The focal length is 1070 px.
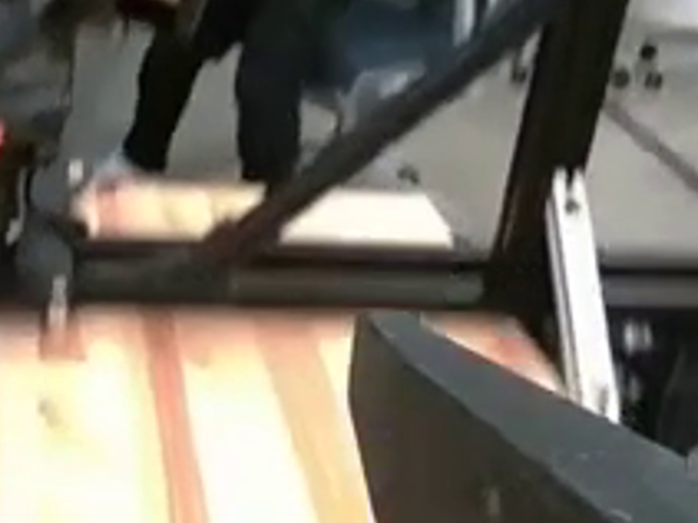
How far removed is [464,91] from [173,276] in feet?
0.706

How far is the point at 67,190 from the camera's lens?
2.262 ft

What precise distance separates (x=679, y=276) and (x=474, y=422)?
772 mm

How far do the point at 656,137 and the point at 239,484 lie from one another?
3.163 m

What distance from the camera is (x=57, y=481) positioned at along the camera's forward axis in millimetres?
544

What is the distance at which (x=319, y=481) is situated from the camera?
58.8 centimetres

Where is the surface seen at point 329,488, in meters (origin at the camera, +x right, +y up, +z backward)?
(-0.014, -0.118, -0.585)

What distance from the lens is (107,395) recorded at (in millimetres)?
614

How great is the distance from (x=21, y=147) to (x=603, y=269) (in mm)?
421

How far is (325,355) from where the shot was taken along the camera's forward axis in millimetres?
697

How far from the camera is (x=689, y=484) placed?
0.078 metres

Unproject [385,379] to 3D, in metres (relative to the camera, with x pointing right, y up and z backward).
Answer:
(0.003, -0.010, -0.101)

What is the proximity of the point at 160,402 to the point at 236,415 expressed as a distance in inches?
1.74

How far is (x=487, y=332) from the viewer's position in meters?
0.755

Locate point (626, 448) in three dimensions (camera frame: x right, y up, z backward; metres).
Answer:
(0.019, -0.013, -0.083)

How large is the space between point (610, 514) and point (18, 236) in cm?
63.6

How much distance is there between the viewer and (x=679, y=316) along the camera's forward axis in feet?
2.627

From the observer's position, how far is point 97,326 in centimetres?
67.8
